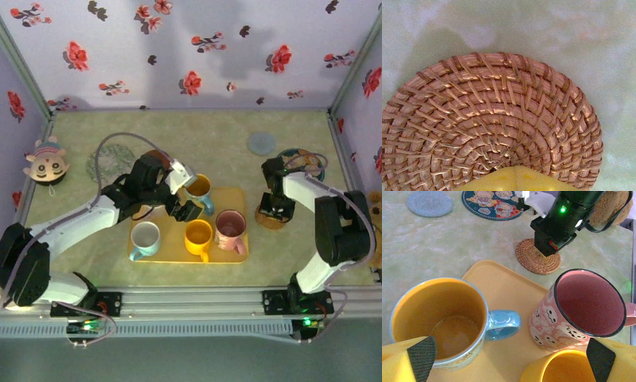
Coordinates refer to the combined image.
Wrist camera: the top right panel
(1) What depth would a depth sensor at the camera report for the woven coaster at pixel (485, 129)?
Solution: 0.082 meters
(2) how far away is the spot at pixel (402, 130) from the camera in this shot
Solution: 0.080 meters
(3) Does the spot at pixel (522, 45) fall at a range of less than 0.03 meters from the camera? Return a boolean.
Solution: false
(4) What's the camera depth reading for the spot at pixel (482, 57)?
Solution: 0.075 meters
(5) Could you estimate how far the spot at pixel (458, 148) is from the camera?
Solution: 0.085 meters
(6) Tell me how far into the scene the spot at pixel (550, 32) sits, measured from the camera.
Solution: 0.077 meters
(7) How far away from the viewer does the spot at pixel (616, 140) sit?
Solution: 0.095 meters
